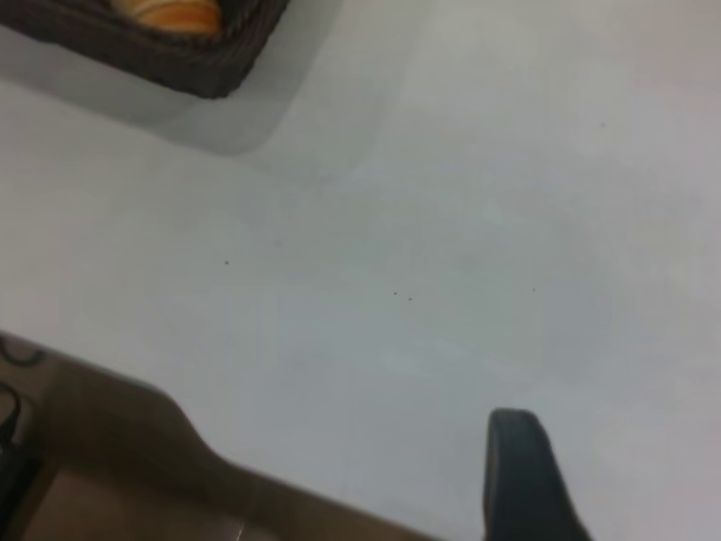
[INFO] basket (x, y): (207,70)
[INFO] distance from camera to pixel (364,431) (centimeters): 41.2
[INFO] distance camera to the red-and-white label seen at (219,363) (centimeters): No red-and-white label in view
